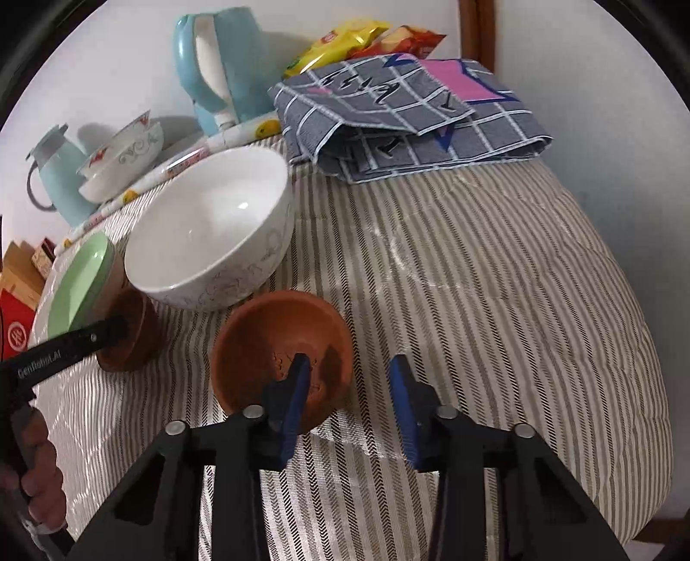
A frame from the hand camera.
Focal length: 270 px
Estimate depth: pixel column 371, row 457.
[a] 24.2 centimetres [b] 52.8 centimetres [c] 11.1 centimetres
c
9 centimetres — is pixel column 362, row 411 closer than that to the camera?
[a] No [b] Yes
a
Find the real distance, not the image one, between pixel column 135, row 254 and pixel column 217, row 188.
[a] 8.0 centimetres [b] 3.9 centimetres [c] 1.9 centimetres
a
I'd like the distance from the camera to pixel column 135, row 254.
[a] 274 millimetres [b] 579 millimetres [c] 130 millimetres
c
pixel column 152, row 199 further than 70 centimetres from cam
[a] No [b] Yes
a
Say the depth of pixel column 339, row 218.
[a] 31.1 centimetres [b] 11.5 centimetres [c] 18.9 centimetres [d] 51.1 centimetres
c
